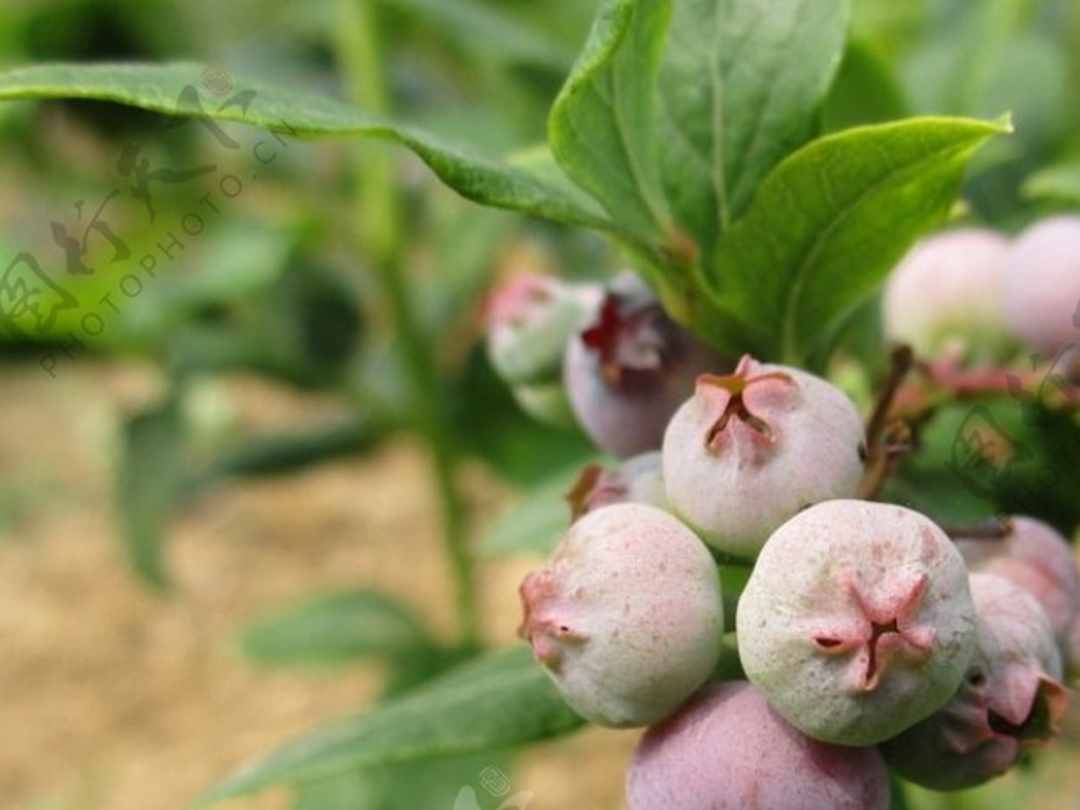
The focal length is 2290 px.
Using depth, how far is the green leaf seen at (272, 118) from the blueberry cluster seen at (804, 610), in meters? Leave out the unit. 0.040
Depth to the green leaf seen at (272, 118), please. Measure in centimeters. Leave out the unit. 12.7
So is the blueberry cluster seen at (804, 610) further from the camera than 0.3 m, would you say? No
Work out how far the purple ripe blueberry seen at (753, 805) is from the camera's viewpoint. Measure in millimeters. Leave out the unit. 128
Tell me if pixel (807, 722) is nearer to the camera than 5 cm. No
